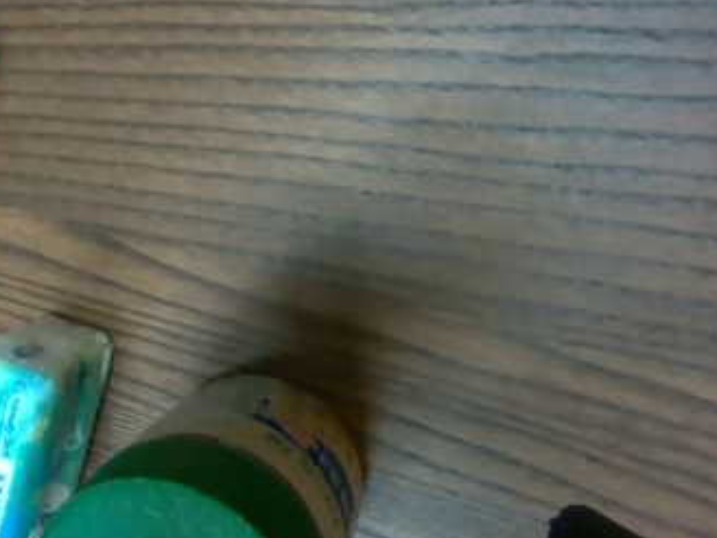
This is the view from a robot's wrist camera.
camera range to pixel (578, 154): 20.4 centimetres
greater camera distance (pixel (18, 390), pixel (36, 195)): pixel (36, 195)
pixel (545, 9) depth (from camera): 20.1 centimetres
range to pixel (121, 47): 21.7 centimetres
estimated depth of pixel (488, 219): 20.9 centimetres
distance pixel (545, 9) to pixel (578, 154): 4.0 centimetres
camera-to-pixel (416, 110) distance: 20.8 centimetres
